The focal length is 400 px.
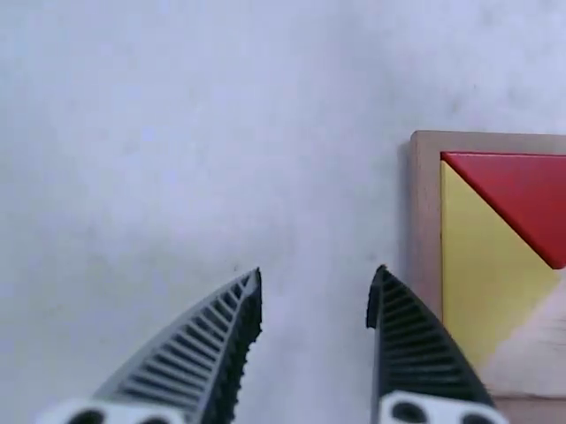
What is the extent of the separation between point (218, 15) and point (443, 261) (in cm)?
13.6

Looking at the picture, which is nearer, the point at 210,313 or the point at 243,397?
the point at 210,313

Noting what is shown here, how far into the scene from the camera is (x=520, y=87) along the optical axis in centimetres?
17.2

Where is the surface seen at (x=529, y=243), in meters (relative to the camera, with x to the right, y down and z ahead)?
(0.099, 0.014, 0.156)

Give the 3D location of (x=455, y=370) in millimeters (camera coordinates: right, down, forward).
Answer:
(40, 36, 89)

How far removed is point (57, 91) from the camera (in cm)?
16.5

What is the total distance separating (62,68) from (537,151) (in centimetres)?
19.7

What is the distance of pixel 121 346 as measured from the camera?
154mm

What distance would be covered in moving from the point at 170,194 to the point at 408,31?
4.82 inches

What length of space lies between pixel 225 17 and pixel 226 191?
0.246 ft

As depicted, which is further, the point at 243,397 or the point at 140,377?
the point at 243,397

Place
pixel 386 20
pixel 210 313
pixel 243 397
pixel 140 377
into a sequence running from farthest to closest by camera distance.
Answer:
1. pixel 386 20
2. pixel 243 397
3. pixel 210 313
4. pixel 140 377

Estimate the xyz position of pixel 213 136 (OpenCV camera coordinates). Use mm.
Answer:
(-25, -29, 165)

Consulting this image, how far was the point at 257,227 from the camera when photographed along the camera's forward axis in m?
0.161

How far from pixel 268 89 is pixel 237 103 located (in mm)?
14

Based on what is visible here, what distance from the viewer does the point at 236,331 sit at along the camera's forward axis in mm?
104

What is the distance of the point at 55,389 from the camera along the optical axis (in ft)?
0.499

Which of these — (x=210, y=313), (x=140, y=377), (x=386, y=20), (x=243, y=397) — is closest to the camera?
(x=140, y=377)

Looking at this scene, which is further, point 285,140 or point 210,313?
point 285,140

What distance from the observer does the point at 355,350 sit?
156 millimetres

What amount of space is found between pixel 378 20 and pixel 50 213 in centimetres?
15.7

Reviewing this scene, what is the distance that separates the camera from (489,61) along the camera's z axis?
0.568ft

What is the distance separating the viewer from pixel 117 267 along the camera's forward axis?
15.8 cm
